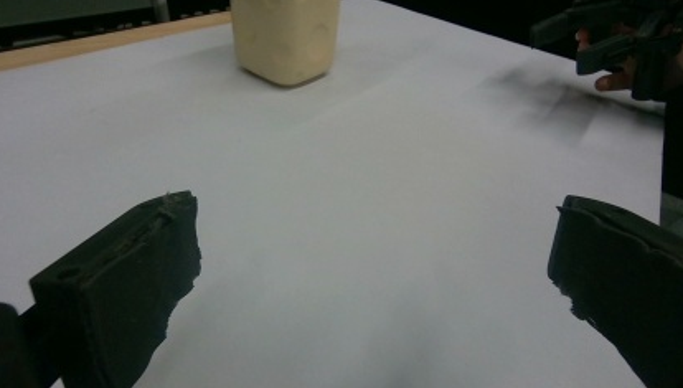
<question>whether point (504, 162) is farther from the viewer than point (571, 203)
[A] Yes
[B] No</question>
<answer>A</answer>
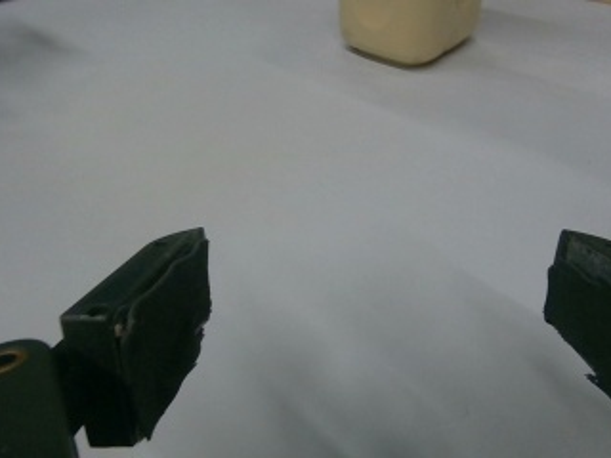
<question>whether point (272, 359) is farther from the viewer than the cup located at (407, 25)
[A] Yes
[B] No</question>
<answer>B</answer>
